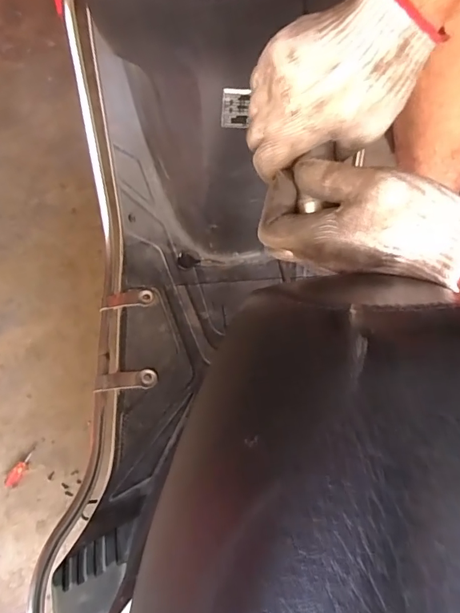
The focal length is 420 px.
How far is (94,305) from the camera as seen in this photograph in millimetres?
986

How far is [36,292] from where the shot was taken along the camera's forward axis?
99.1 cm

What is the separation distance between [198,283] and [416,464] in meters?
0.565

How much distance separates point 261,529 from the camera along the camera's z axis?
0.608 feet

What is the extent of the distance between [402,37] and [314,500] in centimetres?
26.3

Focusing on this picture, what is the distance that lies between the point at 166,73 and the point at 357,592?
1.690 ft

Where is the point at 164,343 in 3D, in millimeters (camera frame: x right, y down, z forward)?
(-105, 56, 656)

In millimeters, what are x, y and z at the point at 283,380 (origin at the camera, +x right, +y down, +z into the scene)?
(26, 38, 225)

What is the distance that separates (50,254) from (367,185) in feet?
3.088

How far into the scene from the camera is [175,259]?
731 millimetres

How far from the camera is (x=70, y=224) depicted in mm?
1080

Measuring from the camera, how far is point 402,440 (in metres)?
0.172

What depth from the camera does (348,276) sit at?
294mm

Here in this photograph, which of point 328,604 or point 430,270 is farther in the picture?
point 430,270

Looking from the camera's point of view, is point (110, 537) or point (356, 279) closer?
point (356, 279)

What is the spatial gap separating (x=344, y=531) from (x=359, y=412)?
4.6 centimetres

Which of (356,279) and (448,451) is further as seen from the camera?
(356,279)

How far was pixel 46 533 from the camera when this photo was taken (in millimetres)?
806

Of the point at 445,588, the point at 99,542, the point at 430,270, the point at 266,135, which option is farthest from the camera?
the point at 99,542

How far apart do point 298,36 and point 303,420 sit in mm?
251

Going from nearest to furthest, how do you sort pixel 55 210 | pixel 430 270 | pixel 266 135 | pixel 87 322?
pixel 430 270 → pixel 266 135 → pixel 87 322 → pixel 55 210

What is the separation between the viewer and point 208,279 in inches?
28.30

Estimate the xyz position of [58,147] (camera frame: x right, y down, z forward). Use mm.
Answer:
(-495, -457, 1156)
